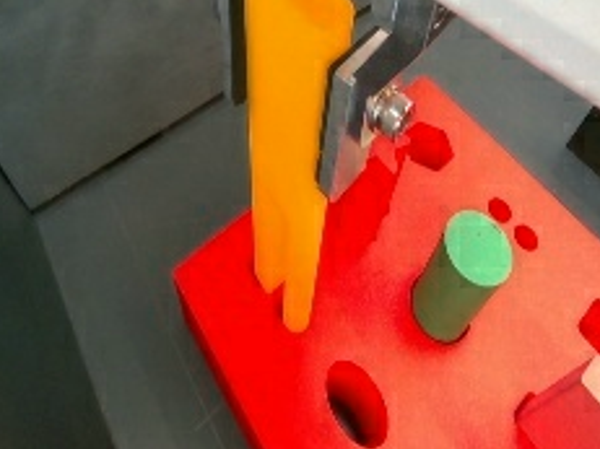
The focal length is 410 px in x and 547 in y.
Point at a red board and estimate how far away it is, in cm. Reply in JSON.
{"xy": [450, 447], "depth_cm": 20.3}
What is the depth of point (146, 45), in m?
0.338
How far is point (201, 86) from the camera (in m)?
0.363
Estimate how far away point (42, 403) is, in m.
0.207
